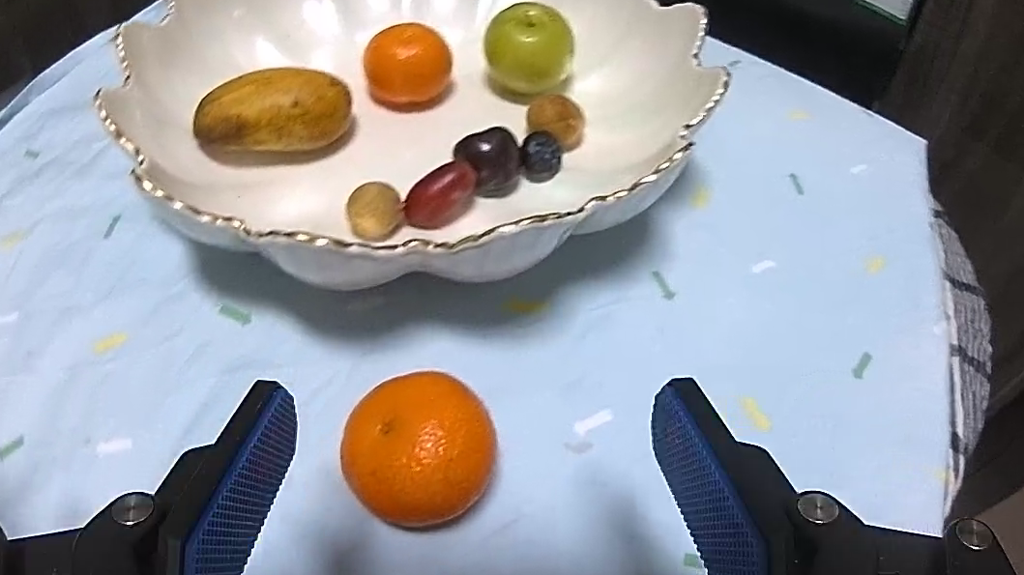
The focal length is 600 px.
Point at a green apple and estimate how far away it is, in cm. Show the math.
Position in the image: (531, 43)
Edges: (483, 48), (573, 48)
Size in the image = 573 - 483 = 90 px
Real size ~ 4.5 cm
Distance = focal length * real size / size in the image = 600 * 4.5 / 90 = 30.0 cm
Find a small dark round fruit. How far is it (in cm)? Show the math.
Position in the image: (488, 153)
Edges: (476, 132), (510, 189)
Size in the image = sqrt((510 - 476)**2 + (189 - 132)**2) = 66 px
Real size ~ 2.8 cm
Distance = focal length * real size / size in the image = 600 * 2.8 / 66 = 25.5 cm
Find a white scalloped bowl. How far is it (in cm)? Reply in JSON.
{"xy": [300, 5], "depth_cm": 33.7}
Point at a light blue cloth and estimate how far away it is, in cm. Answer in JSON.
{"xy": [20, 310], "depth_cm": 21.0}
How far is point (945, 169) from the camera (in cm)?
39.6
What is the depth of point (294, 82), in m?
0.255
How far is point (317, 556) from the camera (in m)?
0.159
